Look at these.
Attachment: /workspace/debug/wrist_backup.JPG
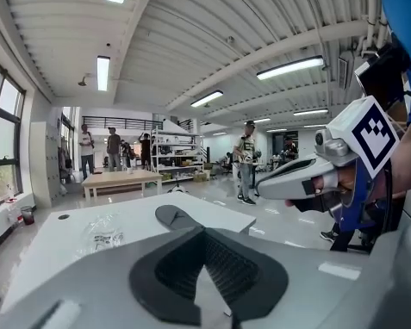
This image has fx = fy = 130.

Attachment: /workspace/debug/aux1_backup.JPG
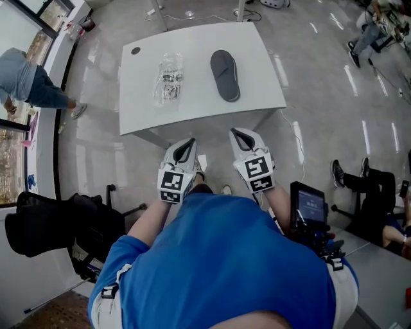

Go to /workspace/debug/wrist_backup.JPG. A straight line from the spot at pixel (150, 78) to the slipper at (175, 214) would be 11 ft long.
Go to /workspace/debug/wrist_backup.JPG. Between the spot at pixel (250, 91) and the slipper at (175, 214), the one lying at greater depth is the spot at pixel (250, 91).
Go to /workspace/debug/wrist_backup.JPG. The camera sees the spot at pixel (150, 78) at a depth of 9 ft.
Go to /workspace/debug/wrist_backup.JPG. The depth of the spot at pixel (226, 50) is 6 ft.
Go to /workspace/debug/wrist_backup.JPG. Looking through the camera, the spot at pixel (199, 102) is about 11 ft away.
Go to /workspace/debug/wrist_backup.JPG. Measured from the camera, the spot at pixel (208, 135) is 20 ft away.
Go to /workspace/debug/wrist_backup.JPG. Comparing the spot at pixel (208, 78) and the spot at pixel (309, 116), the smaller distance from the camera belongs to the spot at pixel (208, 78).
